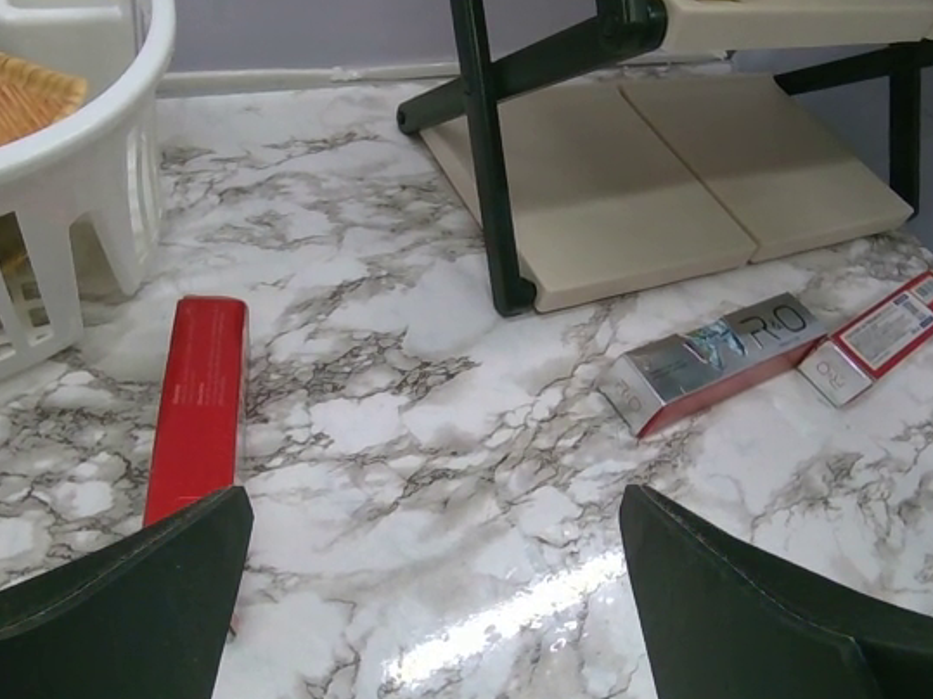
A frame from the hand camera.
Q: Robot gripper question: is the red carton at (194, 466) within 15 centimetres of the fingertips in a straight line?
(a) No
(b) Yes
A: (a) No
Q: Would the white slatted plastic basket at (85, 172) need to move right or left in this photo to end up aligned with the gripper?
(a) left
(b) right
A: (b) right
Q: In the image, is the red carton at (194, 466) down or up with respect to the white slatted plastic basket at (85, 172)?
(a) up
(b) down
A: (b) down
